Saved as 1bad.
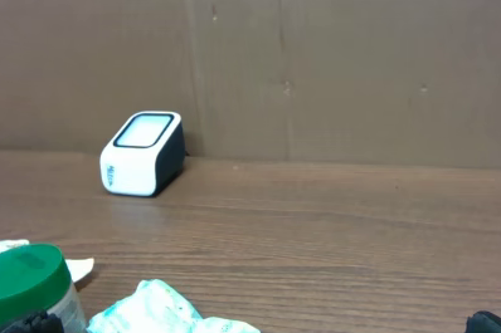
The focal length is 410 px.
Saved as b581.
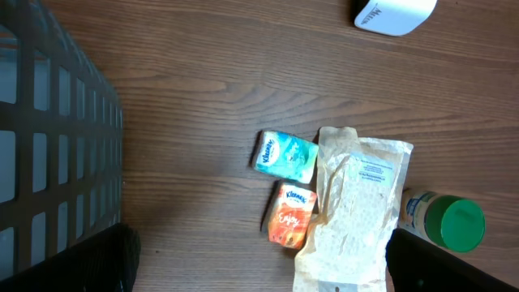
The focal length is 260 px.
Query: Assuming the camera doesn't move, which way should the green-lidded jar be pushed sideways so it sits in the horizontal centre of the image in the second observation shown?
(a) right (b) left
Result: (b) left
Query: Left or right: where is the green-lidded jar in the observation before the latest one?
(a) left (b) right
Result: (a) left
